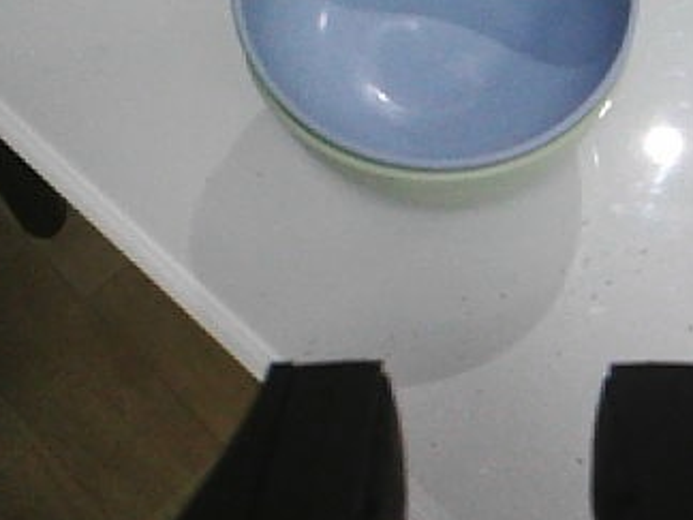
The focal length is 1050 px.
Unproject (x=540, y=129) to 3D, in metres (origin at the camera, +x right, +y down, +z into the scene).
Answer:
(0.068, -0.046, 0.367)

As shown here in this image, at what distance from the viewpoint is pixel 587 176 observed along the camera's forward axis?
0.39 m

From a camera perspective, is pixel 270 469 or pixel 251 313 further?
pixel 251 313

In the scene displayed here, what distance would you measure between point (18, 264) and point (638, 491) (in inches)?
50.17

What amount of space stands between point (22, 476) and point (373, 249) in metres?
0.92

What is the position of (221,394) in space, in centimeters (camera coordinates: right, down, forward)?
(-13.5, 14.6, 120.6)

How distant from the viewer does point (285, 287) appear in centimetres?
37.9

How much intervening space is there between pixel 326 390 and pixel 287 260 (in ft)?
0.90

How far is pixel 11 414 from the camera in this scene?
48.34 inches

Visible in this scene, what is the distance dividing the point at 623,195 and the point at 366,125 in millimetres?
99

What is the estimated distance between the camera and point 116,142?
1.353 ft

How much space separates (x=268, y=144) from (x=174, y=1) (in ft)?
0.27

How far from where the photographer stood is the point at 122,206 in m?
0.40

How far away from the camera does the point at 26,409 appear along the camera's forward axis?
122.8 cm

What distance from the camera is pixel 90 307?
1267mm

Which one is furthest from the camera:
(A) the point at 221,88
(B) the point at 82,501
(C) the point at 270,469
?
(B) the point at 82,501

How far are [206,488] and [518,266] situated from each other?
28.6 cm

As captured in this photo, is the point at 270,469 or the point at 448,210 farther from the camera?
the point at 448,210

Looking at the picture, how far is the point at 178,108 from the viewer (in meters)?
0.42

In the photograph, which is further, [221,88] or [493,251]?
[221,88]

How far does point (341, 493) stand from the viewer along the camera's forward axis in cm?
9.5

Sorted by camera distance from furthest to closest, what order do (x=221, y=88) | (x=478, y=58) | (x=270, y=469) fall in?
(x=221, y=88) → (x=478, y=58) → (x=270, y=469)

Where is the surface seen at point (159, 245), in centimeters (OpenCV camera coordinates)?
(-6.7, -0.6, 39.3)
